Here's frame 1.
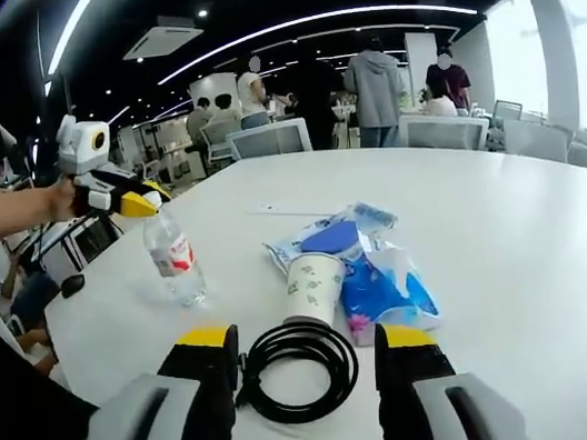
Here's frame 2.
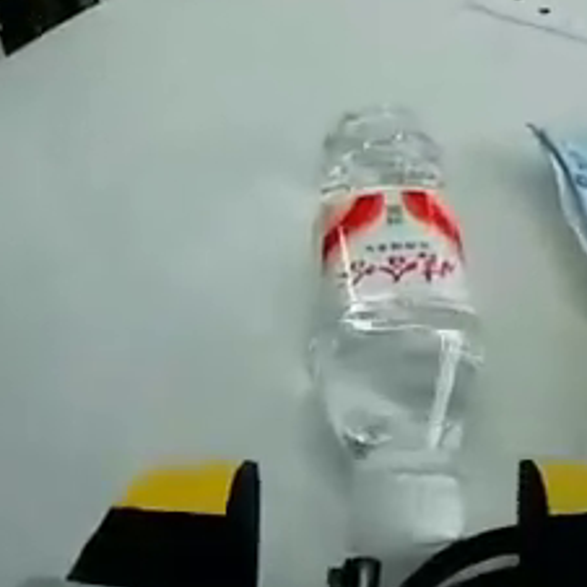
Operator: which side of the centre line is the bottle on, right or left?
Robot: right
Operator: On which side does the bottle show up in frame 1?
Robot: left
